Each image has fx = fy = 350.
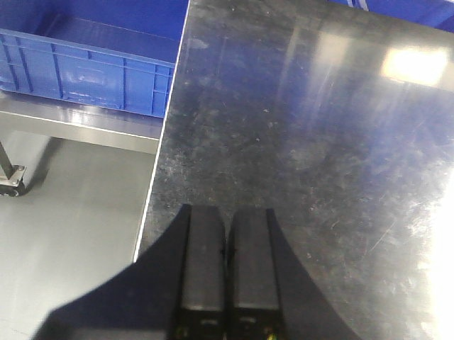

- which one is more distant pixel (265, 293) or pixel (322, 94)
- Pixel (322, 94) is further.
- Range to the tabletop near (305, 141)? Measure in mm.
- Roughly 315 mm.
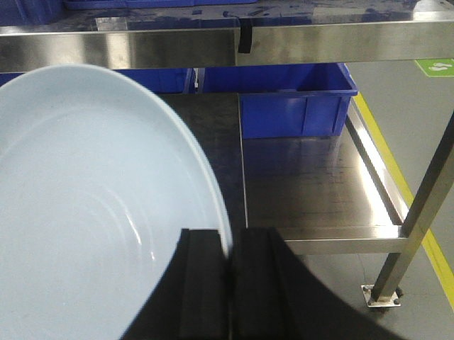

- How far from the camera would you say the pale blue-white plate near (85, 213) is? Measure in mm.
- Roughly 165 mm from the viewpoint.
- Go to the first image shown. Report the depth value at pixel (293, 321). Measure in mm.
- It's about 67 mm away.
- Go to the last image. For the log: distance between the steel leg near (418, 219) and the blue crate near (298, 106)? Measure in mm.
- roughly 505 mm
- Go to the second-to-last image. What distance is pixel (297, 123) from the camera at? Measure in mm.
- 327 mm.
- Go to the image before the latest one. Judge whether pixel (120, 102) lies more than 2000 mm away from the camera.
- nope
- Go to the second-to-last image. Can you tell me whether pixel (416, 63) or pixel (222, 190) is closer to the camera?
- Looks like pixel (222, 190).
